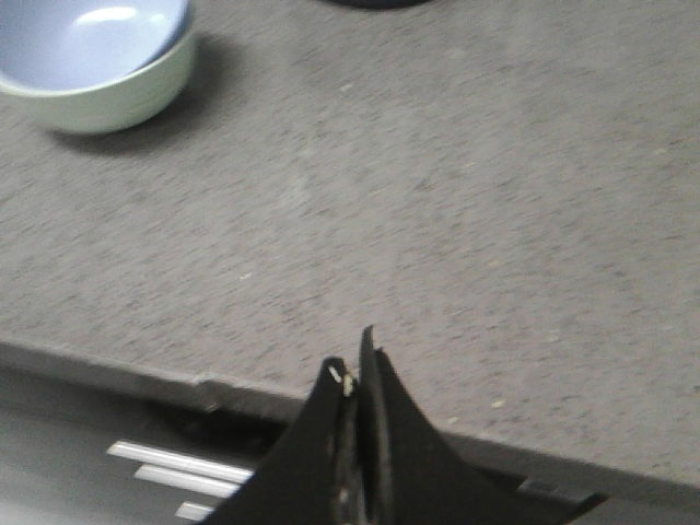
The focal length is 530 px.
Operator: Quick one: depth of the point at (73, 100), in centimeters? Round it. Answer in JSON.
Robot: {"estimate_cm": 31}
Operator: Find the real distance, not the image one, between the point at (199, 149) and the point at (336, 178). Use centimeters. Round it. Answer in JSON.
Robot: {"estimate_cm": 10}
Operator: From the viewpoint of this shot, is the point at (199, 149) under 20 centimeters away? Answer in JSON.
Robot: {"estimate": false}
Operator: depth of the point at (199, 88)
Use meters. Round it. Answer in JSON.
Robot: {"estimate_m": 0.39}
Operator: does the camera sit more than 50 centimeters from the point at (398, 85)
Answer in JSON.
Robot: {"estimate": false}
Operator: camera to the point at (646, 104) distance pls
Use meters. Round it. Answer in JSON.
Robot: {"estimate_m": 0.36}
